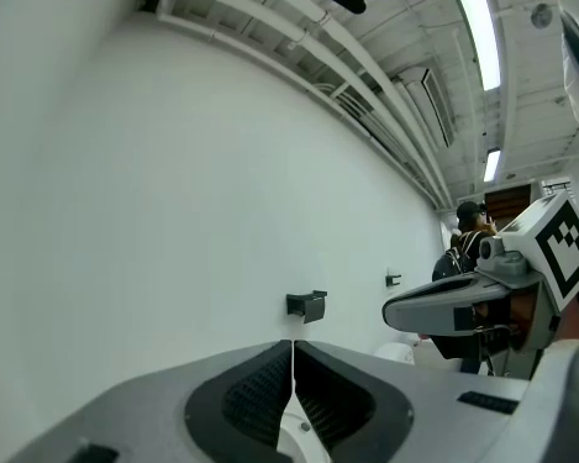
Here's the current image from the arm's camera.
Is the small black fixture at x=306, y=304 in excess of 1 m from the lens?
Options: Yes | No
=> No
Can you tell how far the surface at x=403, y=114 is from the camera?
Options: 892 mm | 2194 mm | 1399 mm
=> 1399 mm
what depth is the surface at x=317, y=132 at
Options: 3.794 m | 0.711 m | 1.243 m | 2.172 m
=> 1.243 m
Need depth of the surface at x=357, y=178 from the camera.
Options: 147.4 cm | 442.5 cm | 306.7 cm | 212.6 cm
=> 147.4 cm
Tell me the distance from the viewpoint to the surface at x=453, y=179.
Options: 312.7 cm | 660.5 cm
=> 312.7 cm
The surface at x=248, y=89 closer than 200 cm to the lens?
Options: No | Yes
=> Yes
